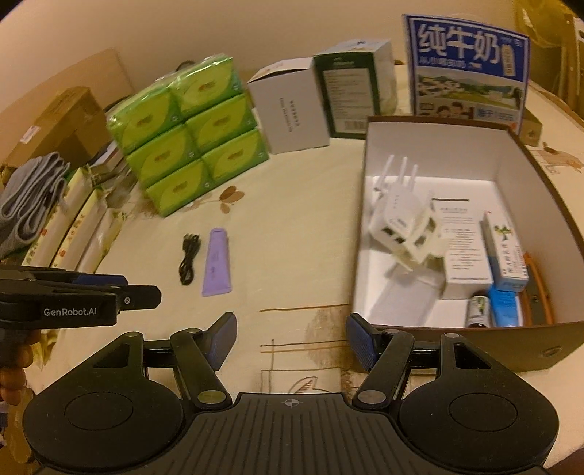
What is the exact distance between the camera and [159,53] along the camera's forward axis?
0.948m

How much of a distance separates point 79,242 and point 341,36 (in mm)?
1188

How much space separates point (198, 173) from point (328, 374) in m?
0.445

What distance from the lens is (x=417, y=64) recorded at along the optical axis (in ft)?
1.094

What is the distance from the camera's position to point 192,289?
0.389 metres

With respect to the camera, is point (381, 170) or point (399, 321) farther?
point (381, 170)

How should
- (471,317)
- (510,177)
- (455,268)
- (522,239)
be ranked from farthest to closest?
(510,177) → (522,239) → (455,268) → (471,317)

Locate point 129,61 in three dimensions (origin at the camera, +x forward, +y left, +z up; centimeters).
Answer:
(96.7, 83.5, 99.5)

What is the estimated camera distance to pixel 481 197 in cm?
36.5

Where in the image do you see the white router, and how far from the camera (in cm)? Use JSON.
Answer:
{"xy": [396, 216], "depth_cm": 31.8}

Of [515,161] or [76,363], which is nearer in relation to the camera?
[515,161]

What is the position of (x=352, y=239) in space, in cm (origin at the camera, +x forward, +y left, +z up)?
(37.8, -8.7, 2.0)

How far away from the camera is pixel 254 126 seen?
1.693 ft

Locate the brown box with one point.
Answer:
(548, 351)

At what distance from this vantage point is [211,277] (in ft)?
1.250

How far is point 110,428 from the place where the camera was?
0.040 meters

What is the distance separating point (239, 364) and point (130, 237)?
414mm

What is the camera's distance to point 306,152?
562 mm

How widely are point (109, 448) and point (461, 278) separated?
31.2 centimetres
